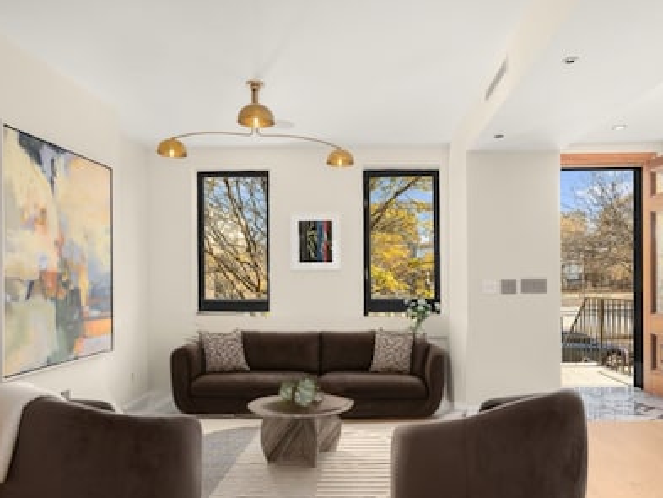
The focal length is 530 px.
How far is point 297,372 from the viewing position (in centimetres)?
501

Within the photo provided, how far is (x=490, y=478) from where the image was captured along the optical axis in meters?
1.99

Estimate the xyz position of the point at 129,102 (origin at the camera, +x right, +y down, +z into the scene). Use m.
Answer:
(-1.56, -1.13, 4.34)

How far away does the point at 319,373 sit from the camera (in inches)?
198

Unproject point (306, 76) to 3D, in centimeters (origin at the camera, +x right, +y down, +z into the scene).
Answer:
(-16, -116, 368)

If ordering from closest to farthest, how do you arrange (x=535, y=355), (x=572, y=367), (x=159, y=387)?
(x=535, y=355) → (x=159, y=387) → (x=572, y=367)

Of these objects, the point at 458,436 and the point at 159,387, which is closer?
the point at 458,436

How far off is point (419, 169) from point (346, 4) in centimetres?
295

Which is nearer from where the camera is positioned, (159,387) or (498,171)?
(498,171)

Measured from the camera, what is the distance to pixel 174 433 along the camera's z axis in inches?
92.6

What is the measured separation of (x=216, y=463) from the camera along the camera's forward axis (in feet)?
11.6

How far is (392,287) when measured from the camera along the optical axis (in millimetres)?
5500

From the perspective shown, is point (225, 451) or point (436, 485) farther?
point (225, 451)

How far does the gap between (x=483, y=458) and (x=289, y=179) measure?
4019 millimetres

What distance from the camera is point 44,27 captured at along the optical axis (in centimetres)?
313

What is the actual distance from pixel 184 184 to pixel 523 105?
359 cm

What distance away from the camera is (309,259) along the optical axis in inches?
216

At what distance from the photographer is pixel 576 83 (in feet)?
9.60

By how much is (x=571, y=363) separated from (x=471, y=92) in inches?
183

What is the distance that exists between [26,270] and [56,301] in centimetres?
36

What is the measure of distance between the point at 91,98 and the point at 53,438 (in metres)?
2.84

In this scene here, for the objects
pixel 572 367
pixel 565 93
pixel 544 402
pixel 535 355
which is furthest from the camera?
pixel 572 367

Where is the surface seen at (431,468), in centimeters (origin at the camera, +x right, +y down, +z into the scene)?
(41, 89, 210)
